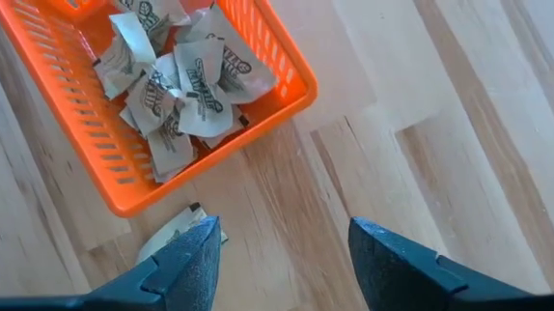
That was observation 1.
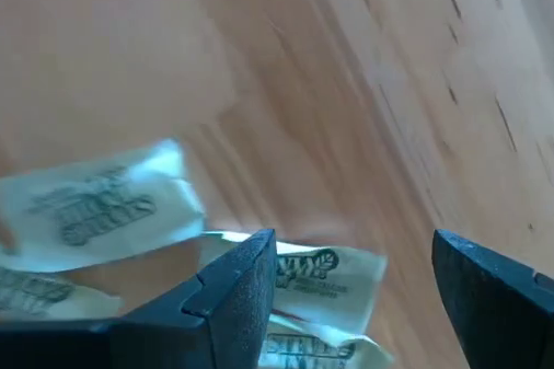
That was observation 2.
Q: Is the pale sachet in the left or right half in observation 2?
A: Left.
